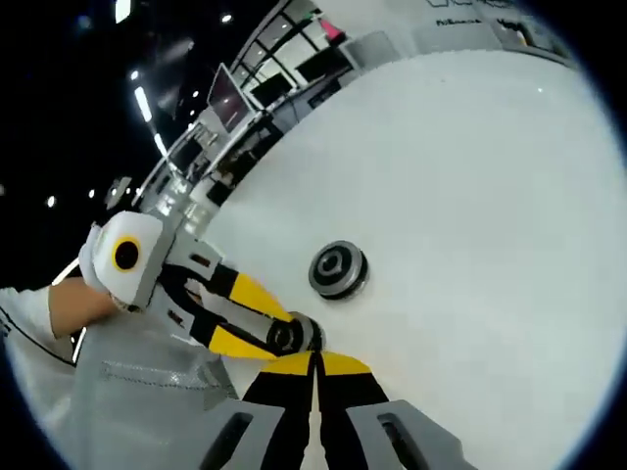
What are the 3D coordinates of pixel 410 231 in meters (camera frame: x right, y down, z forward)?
(0.069, -0.012, 0.139)

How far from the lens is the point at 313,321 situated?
14.3 cm

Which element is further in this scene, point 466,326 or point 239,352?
point 239,352

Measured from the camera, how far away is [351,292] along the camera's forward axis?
13.6 cm

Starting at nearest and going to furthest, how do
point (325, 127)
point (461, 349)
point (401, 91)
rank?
point (461, 349)
point (401, 91)
point (325, 127)

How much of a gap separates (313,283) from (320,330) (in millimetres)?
35

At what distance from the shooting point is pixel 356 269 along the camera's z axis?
0.438 feet

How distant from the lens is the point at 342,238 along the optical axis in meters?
0.181

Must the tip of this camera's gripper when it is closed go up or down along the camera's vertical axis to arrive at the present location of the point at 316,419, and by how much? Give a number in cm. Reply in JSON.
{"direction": "down", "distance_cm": 5.4}

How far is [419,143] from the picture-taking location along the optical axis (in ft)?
0.591

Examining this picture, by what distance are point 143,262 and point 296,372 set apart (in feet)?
0.475

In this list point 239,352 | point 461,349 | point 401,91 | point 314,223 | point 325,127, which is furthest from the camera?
point 325,127

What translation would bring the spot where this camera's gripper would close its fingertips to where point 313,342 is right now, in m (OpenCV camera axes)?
(-0.006, 0.001, 0.001)

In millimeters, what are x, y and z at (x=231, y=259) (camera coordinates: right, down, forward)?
(-139, 20, 321)

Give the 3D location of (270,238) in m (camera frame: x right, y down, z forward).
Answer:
(-0.059, -0.012, 0.267)

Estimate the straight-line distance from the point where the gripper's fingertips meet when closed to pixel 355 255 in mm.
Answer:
62

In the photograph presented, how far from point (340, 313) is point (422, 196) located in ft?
0.367

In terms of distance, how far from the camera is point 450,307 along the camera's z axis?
3.74 inches

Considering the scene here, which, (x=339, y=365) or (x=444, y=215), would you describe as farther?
(x=444, y=215)

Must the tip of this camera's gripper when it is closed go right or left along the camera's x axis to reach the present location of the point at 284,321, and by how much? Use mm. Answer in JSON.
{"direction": "left", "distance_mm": 26}

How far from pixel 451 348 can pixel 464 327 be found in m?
0.013

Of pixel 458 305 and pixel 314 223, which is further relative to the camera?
pixel 314 223

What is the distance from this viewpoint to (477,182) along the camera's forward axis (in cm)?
11.7

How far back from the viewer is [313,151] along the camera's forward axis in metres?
0.344

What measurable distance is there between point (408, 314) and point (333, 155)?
249mm

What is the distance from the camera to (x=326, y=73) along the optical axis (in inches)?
62.89

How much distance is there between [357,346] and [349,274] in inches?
1.87
